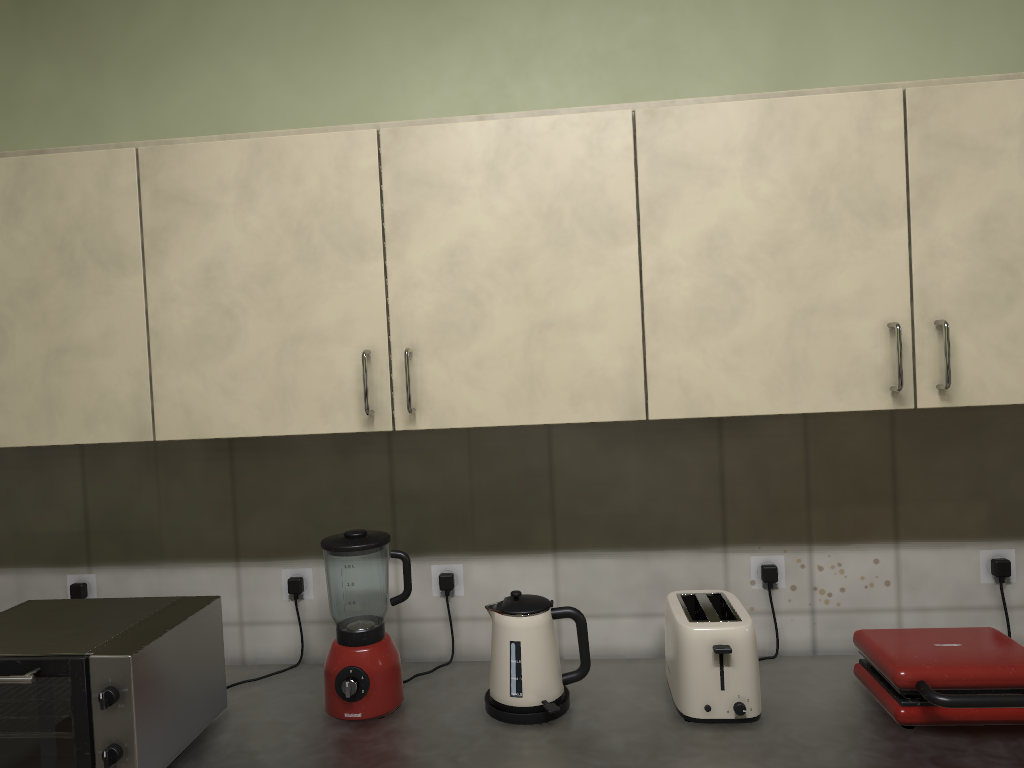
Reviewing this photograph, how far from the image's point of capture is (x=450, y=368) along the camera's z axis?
144.6cm

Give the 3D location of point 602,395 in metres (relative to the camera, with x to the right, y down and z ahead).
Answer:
(0.176, 0.022, 1.424)

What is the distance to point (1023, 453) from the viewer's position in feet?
5.531

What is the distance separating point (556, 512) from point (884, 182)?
0.993m

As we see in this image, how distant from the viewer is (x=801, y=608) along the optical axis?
1.736m

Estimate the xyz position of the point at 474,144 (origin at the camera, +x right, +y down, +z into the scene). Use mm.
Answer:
(-73, -468, 1431)

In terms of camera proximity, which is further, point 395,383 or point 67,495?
point 67,495

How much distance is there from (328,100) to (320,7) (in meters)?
0.226

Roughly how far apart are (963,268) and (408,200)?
1.058m

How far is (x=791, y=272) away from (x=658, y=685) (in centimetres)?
92.7

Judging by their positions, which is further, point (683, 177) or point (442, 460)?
point (442, 460)

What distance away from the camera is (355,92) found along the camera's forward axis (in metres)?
1.788

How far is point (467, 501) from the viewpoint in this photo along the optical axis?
5.884ft

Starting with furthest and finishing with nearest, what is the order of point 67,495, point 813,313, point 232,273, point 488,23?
point 67,495, point 488,23, point 232,273, point 813,313

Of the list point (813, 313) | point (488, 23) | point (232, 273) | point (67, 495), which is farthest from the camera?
point (67, 495)

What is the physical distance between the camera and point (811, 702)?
150.0 cm

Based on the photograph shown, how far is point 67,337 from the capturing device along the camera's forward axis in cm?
150.9

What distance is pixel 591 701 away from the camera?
155.3 cm

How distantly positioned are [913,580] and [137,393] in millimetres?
1775

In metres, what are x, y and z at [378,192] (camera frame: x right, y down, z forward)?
(-0.264, -0.379, 1.448)

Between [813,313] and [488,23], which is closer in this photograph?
[813,313]

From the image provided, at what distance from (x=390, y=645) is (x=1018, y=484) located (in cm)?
146.9

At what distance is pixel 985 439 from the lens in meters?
1.692
